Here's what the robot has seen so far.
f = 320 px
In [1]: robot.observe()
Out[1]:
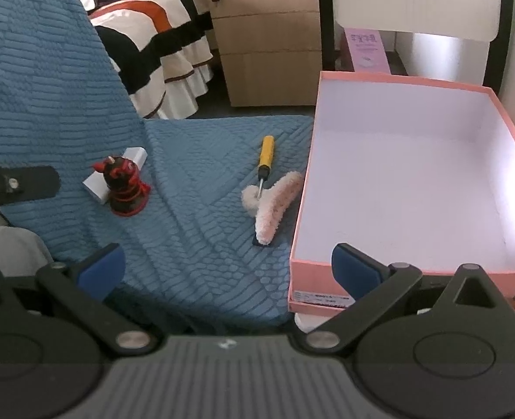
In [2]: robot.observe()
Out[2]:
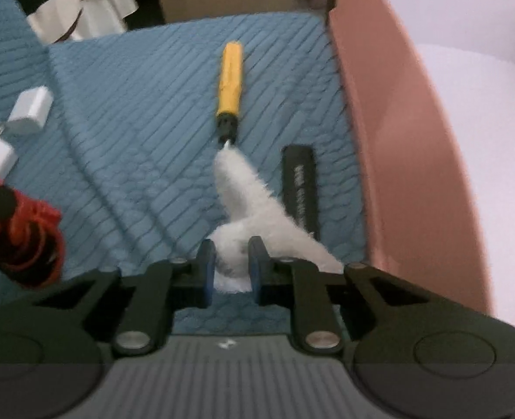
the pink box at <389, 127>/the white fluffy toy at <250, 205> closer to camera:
The white fluffy toy.
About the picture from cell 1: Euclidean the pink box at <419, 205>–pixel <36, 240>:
555 mm.
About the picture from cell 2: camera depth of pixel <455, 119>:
265 mm.
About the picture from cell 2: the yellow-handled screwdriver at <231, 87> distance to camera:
262 mm.
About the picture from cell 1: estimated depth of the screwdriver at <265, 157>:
492 mm.
